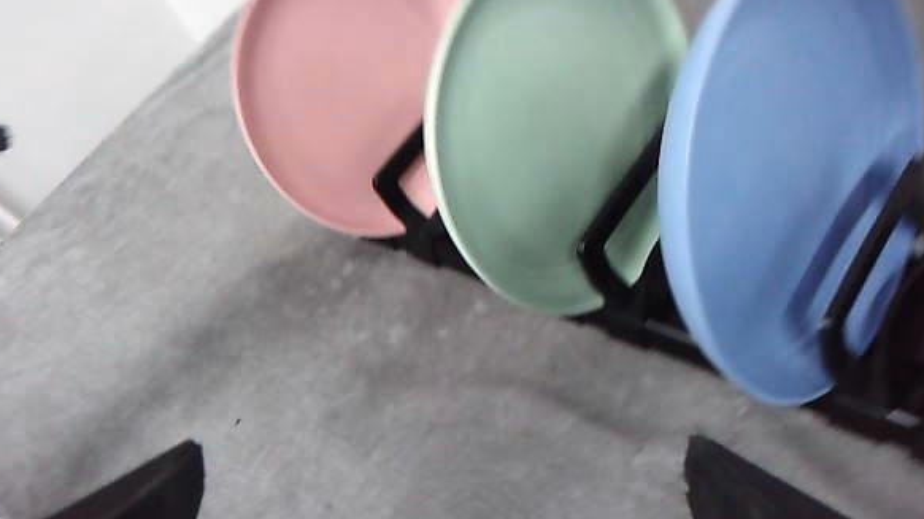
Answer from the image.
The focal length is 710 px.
TCP aim correction toward the blue plate @ x=797, y=124 (cm): right 16; up 2
three-part gripper move to the pink plate @ x=338, y=34 (cm): left 7; up 6; forward 42
fingers-to-pale green plate @ x=564, y=45 vertical offset, tool frame (cm): up 5
lateral gap from the jaws to the pale green plate @ x=564, y=45 (cm): right 6
forward distance from the fingertips along the approach axis to the pale green plate @ x=564, y=45 (cm): 31
